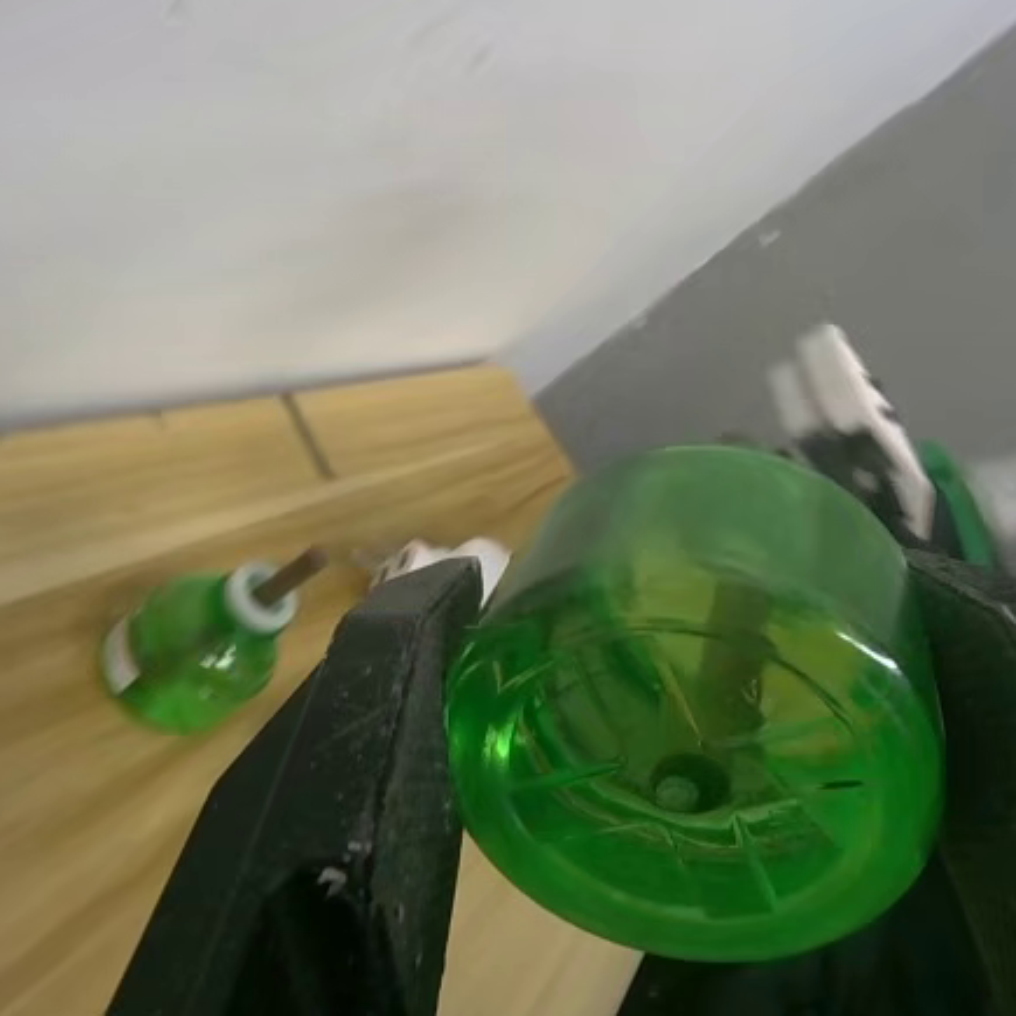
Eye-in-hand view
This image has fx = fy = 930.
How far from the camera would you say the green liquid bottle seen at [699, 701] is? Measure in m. 0.077 meters.
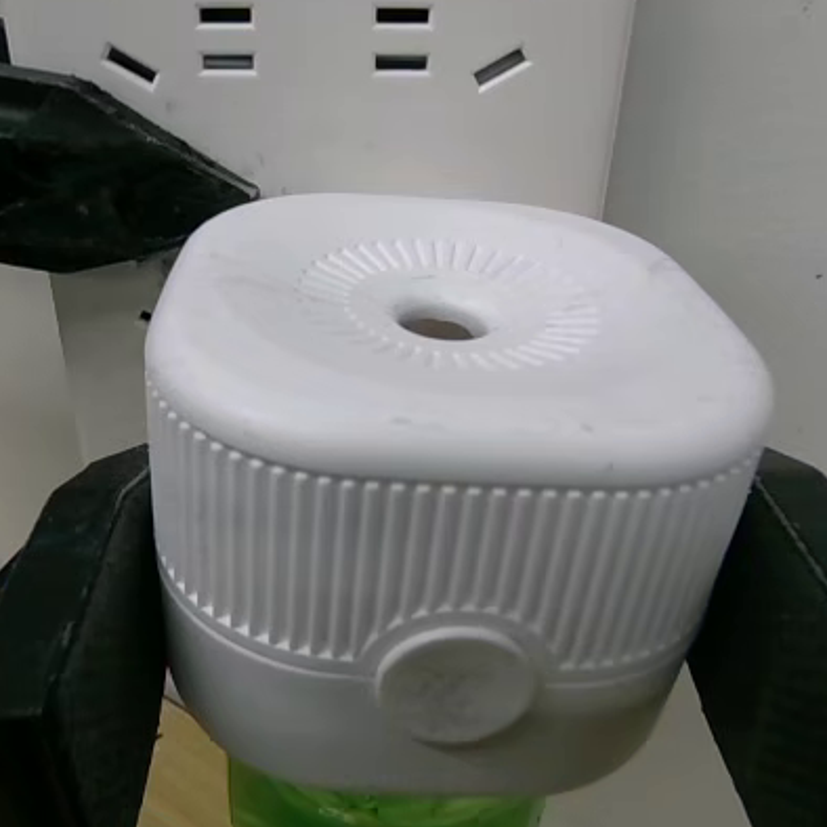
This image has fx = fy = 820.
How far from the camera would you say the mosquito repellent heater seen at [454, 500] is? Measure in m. 0.061 meters.
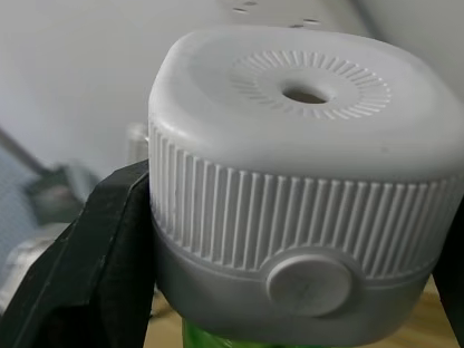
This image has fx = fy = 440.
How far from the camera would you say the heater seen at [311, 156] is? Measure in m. 0.061 meters.
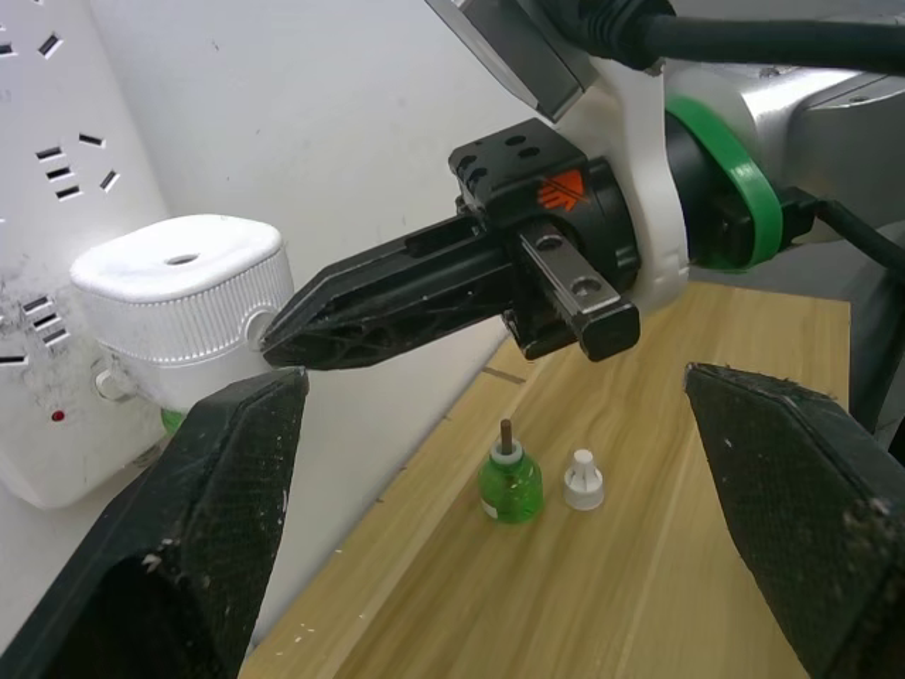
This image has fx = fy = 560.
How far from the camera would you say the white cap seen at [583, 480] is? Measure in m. 0.387 meters.
